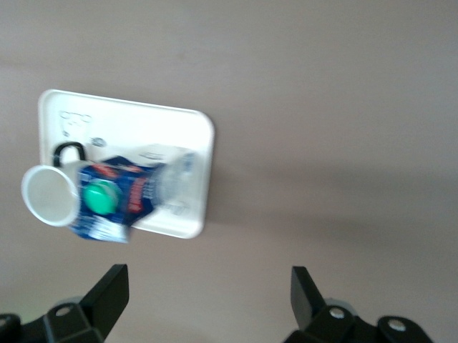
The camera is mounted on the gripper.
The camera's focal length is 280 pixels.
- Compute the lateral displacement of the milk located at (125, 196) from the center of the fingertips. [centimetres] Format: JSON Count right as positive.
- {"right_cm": -9.6}
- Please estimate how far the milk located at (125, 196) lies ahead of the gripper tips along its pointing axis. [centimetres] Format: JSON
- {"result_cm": 12.4}
